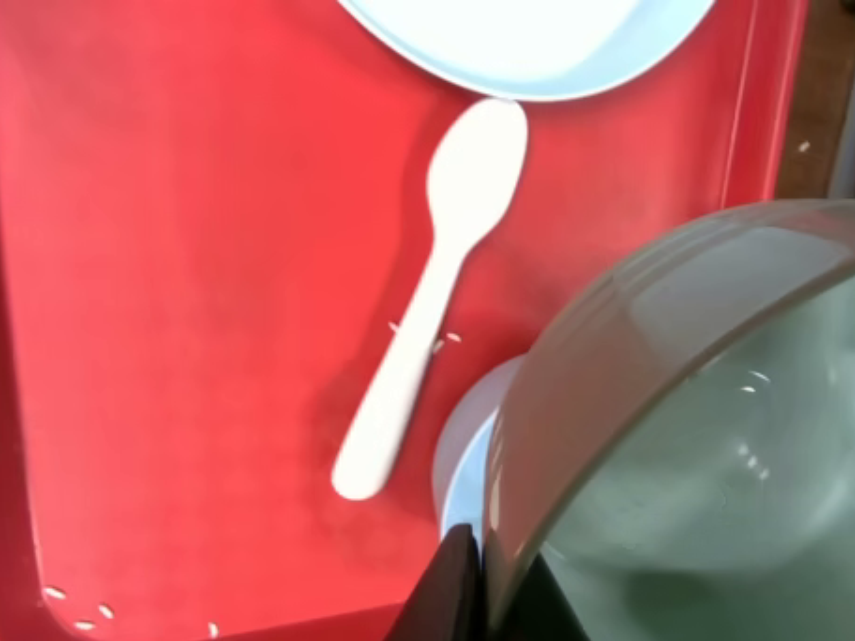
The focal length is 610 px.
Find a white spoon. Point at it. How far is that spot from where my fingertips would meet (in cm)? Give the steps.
Where the fingertips would meet: at (487, 554), depth ≈ 9.5 cm
White spoon: at (475, 169), depth ≈ 21.7 cm
Forward = object depth - fingertip depth = 21.7 - 9.5 = 12.2 cm
Right of the fingertips ≈ -0.6 cm
Down from the fingertips ≈ -9.4 cm
Straight-line distance = √(forward² + right² + down²) = √(12.2² + (-0.6)² + (-9.4)²) = 15.4 cm
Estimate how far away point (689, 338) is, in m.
0.069
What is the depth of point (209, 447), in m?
0.216
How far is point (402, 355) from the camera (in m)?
0.224
